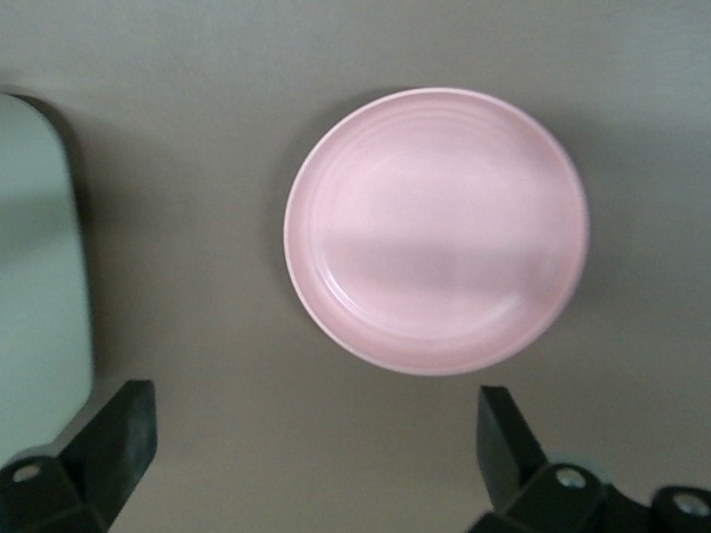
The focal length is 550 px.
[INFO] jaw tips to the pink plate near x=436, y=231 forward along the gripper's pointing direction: 22.2cm
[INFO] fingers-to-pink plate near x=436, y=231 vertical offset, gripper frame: 2.7cm up
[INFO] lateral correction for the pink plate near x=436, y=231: 6.8cm right
